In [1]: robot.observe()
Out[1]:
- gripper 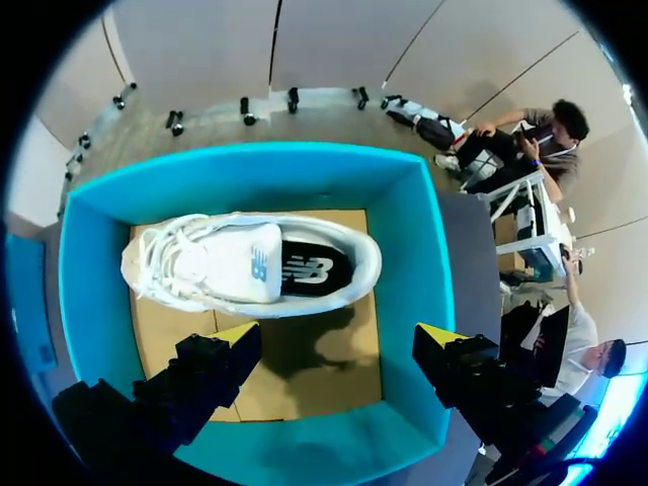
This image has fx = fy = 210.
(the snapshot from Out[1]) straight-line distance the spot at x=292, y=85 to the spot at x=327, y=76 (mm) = 234
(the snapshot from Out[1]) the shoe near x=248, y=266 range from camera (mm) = 157
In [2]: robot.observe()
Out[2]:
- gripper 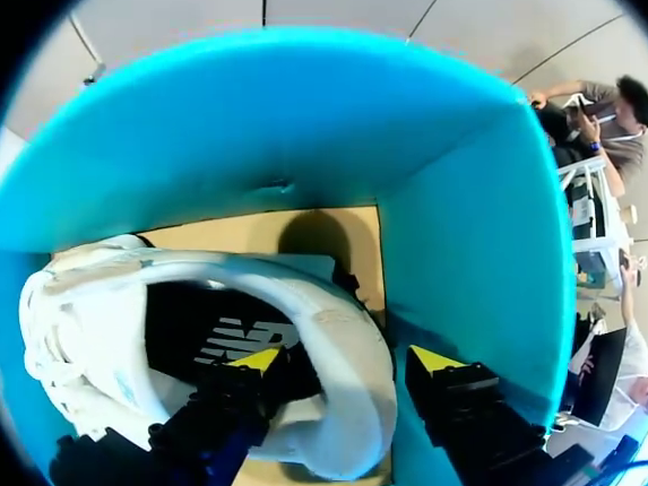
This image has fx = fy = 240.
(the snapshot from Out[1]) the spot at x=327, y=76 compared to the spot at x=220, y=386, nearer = spot at x=220, y=386
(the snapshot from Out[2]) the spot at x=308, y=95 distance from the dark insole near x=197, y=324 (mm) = 118
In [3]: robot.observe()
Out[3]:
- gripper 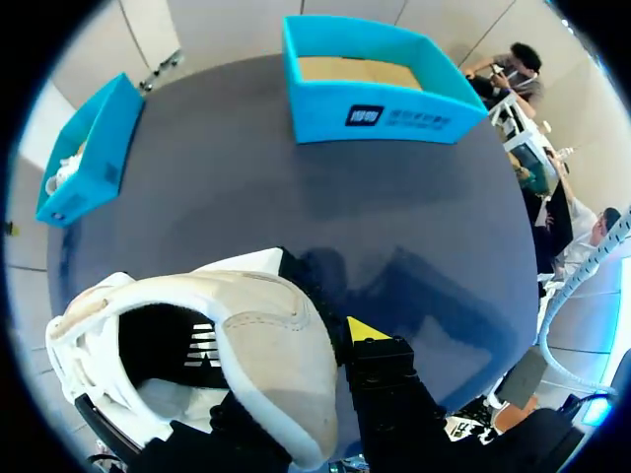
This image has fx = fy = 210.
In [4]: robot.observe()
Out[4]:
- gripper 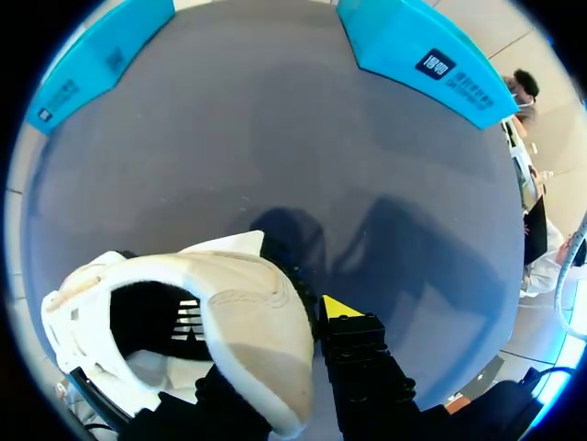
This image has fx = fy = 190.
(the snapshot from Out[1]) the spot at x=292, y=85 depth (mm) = 1037
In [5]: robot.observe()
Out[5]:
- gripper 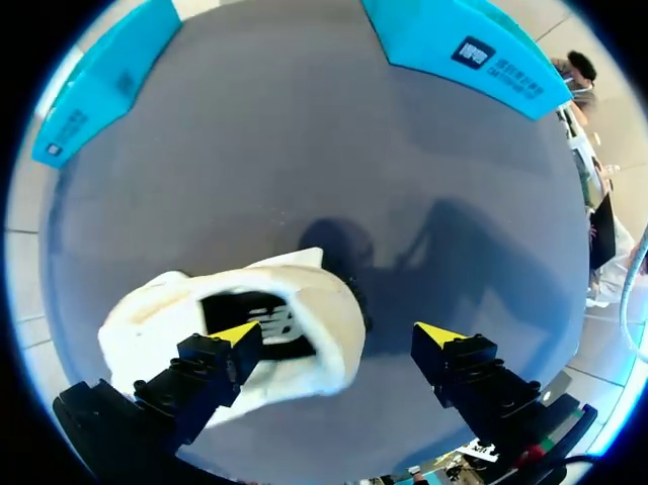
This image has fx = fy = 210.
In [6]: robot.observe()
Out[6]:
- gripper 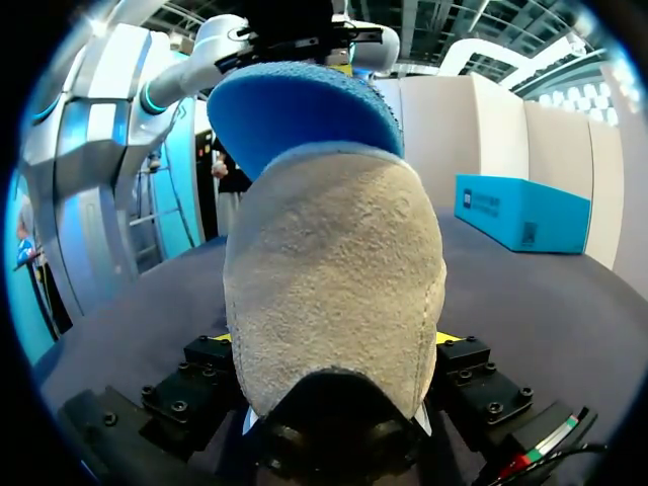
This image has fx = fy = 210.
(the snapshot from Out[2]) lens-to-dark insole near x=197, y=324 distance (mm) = 111
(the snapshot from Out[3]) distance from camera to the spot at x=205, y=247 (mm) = 285
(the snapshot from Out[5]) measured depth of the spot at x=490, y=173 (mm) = 219
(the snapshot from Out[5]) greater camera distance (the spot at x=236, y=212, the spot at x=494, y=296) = spot at x=494, y=296
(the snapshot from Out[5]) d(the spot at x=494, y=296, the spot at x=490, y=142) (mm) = 216
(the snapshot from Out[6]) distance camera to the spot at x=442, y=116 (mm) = 1374
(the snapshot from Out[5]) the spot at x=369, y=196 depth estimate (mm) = 197
